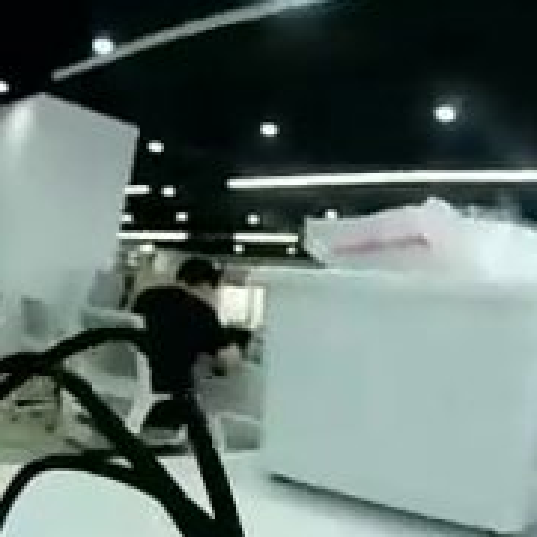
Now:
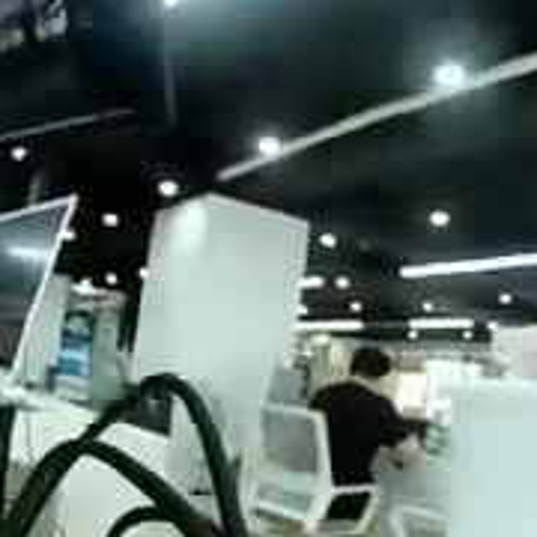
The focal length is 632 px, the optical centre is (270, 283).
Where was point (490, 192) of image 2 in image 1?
[325, 108]
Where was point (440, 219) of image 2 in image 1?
[270, 131]
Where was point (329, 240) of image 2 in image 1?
[158, 147]
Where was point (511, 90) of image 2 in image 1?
[358, 8]
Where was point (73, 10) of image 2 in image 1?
out of view
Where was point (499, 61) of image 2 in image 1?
out of view
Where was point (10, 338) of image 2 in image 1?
out of view
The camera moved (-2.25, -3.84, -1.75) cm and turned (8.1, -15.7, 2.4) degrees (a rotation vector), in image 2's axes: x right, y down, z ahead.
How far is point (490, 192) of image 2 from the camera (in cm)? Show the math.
Match in image 1: (325, 108)
Lens distortion: too large to triangulate
Estimated depth ≈ 480.7 cm
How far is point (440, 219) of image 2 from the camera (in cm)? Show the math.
Match in image 1: (270, 131)
Lens distortion: small
With the camera's turn undone = (270, 131) rotated by (-8.1, 15.7, -2.4) degrees = (441, 216)
Disparity in y = 216 - 219 = -3 px, too small to triangulate
Estimated depth ≈ 541.9 cm
